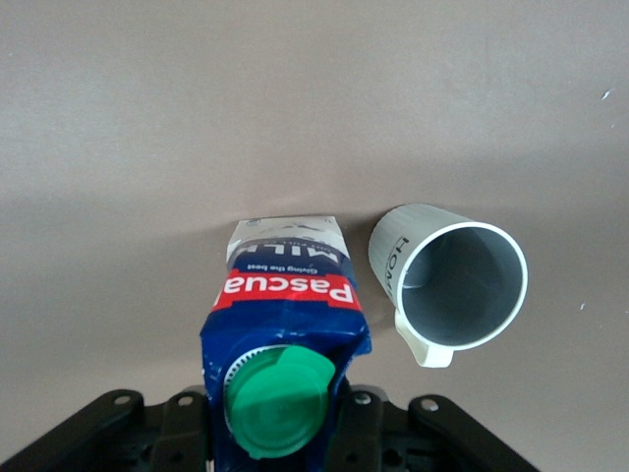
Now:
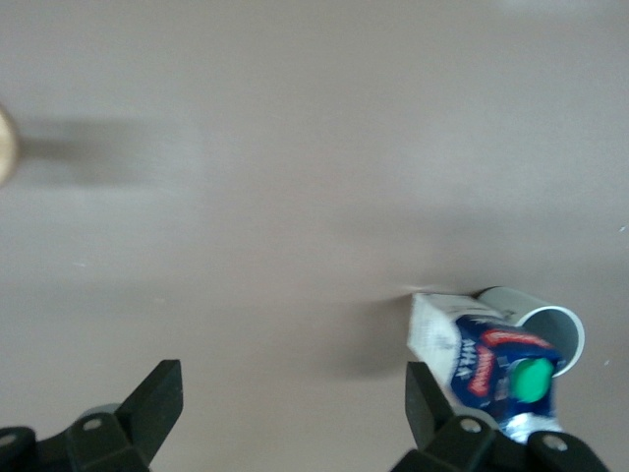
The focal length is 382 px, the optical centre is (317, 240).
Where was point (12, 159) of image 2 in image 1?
out of view
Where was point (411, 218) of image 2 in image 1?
[250, 100]
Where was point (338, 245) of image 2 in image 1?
[134, 154]
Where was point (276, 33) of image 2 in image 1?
out of view
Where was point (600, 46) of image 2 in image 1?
out of view
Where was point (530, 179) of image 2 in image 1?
[448, 16]
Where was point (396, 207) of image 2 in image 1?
[222, 83]
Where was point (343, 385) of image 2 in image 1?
[184, 370]
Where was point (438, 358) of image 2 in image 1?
hidden
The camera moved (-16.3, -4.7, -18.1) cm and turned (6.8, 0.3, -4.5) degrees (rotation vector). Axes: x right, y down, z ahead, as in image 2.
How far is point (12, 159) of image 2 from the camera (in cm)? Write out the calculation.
In image 1: out of view, so can't triangulate
Depth by eye ≈ 43.2 cm
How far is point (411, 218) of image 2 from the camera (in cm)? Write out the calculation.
In image 1: (250, 100)
Lens distortion: small
Without the rotation = (250, 100) rotated by (-6.8, -0.3, 4.5) degrees = (259, 145)
Disparity in x = 259 - 411 = -152 px
Pixels from centre = 259 - 317 = -58 px
Depth = (focal length · move right - pixels from centre · move ahead) / disparity = (382 · (-16.3) - (-58) · (-18.1)) / (-152) = (-6226.6 - 1049.8) / (-152) = -7276.4 / (-152) = 47.9 cm
